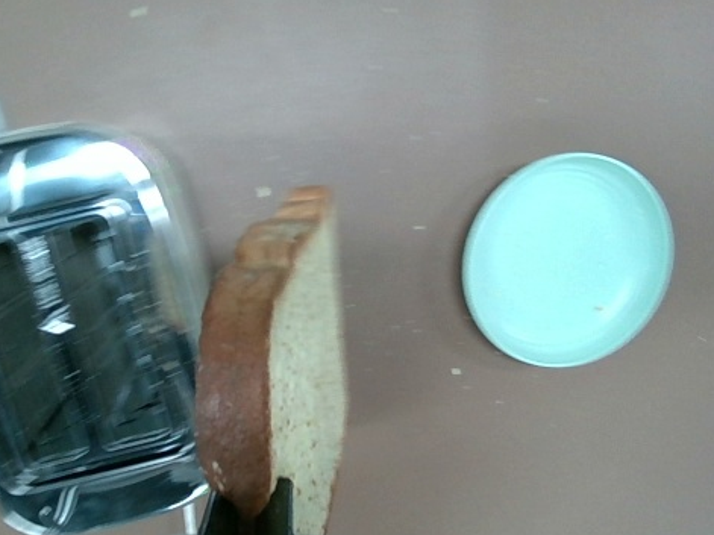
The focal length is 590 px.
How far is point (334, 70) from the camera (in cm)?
50.1
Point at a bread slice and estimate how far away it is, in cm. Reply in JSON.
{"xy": [272, 381], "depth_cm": 14.0}
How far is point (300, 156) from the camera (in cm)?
51.3
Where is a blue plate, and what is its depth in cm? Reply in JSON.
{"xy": [567, 262], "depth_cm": 55.1}
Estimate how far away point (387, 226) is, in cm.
53.3
